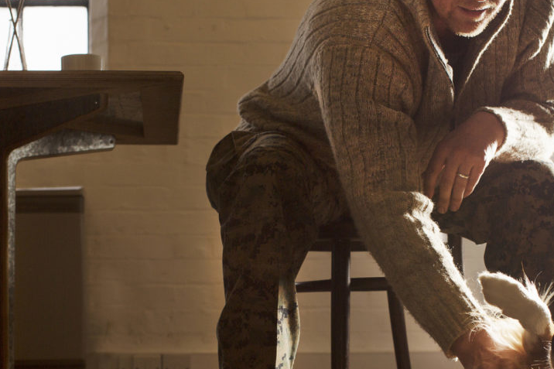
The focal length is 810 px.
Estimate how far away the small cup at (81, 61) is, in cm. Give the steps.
Edges: (60, 61), (101, 61)
Actual size ≈ 9.8 cm
Apparent size = 101 - 60 = 41 px
Distance = focal length · actual size / apparent size = 810 · 9.8 / 41 = 193.6 cm
